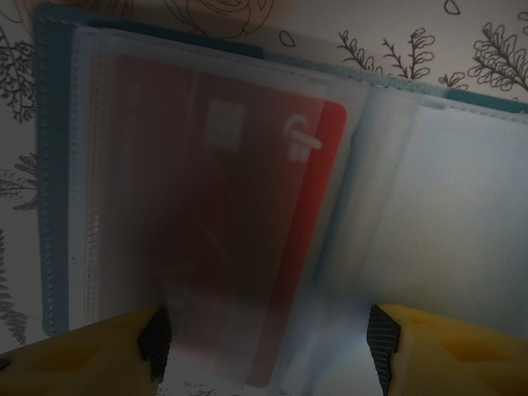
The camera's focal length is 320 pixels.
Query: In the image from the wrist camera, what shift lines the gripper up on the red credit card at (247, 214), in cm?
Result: Left: 0.6 cm, up: 3.3 cm.
